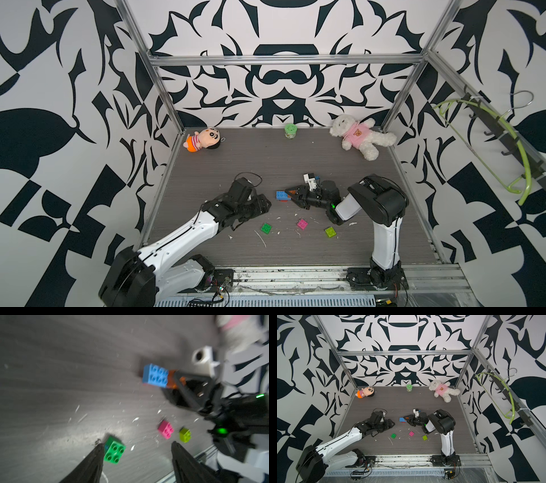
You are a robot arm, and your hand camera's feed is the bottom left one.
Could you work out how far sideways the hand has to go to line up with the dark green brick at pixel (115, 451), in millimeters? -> Left 38 mm
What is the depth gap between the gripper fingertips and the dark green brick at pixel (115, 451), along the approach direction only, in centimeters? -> 4.1 cm
